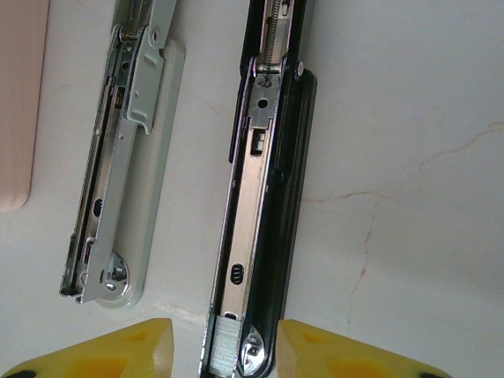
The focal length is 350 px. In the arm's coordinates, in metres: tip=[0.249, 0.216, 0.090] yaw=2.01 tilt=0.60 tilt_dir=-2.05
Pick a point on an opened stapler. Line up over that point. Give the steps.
Opened stapler: at (268, 203)
Spot straight below the gripper: (283, 284)
Gap right in the picture ≈ -0.003 m
Gap up in the picture ≈ 0.038 m
Picture right, in the arm's axes = (cos(yaw), sin(yaw)) = (cos(2.01), sin(2.01)) = (-0.425, 0.905)
Picture up, in the arm's axes = (-sin(yaw), cos(yaw)) = (-0.905, -0.425)
Move = gap right × picture right + gap up × picture up = -0.003 × (-0.425, 0.905) + 0.038 × (-0.905, -0.425) = (-0.033, -0.019) m
New position = tip + move = (0.249, 0.216) + (-0.033, -0.019) = (0.216, 0.197) m
Distance to move = √((-0.033)² + (-0.019)²) = 0.038 m
Already lined up (within 0.02 m)? 0.038 ≥ 0.02, so no
